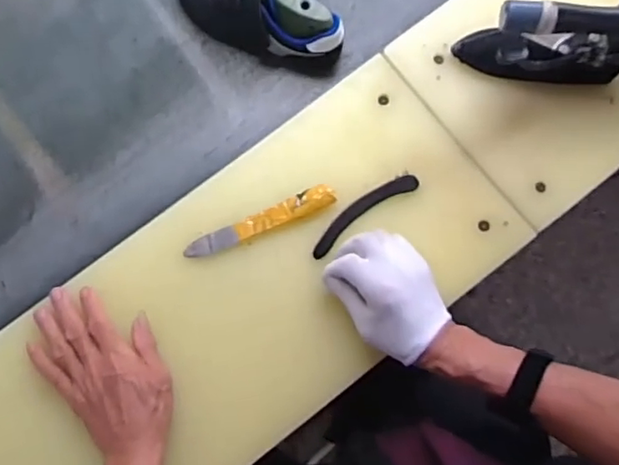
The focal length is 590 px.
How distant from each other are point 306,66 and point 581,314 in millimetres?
922

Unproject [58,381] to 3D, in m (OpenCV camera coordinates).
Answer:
(-0.247, 0.147, 0.578)

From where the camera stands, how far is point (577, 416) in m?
0.472

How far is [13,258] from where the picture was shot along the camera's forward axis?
681 mm

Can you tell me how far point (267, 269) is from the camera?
0.622 meters

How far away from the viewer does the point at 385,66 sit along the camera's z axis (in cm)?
65.3

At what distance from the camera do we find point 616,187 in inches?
53.27

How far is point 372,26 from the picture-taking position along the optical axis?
725 mm

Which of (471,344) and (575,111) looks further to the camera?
(575,111)

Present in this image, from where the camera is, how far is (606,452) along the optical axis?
1.503 feet

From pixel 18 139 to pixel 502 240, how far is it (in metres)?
0.570

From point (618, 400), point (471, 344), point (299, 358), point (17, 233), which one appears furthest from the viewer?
point (17, 233)

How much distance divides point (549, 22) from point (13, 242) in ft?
2.045

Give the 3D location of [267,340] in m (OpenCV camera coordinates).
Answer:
(-0.043, 0.113, 0.611)

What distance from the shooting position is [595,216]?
1.357 m

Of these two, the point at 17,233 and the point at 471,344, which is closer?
the point at 471,344

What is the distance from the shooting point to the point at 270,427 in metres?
0.591

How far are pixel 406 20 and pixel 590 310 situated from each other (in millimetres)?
870

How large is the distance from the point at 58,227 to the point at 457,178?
18.07 inches

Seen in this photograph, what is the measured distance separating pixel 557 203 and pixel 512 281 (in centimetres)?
75.6

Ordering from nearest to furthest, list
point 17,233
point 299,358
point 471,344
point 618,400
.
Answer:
point 618,400
point 471,344
point 299,358
point 17,233

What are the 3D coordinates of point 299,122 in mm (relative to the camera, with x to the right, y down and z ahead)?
(-11, -120, 638)

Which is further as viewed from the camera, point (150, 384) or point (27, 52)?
point (27, 52)
